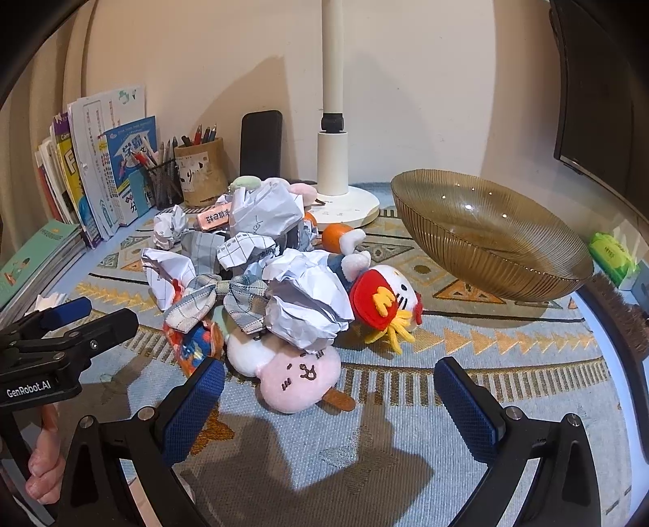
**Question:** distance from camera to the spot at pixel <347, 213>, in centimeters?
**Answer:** 32.1 centimetres

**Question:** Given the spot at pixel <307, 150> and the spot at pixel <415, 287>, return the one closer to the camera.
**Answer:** The spot at pixel <415, 287>

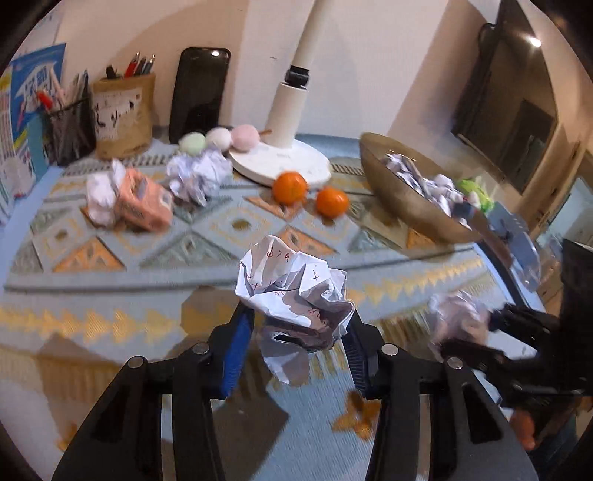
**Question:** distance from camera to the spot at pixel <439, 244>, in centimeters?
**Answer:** 31.3 centimetres

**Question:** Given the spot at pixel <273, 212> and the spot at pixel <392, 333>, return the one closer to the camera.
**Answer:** The spot at pixel <392, 333>

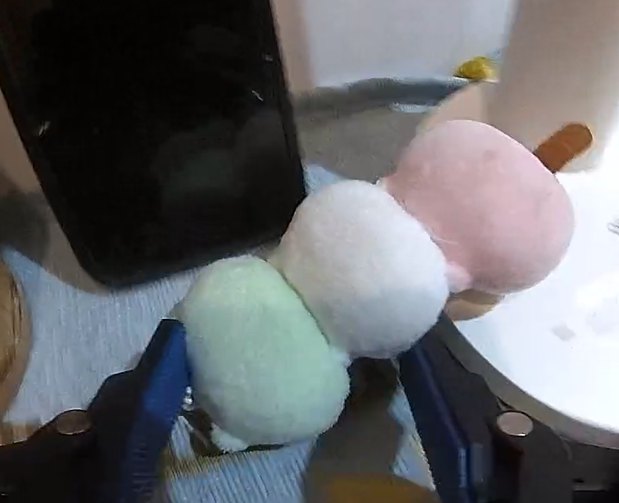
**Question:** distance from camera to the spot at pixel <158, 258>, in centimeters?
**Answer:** 15.2 centimetres

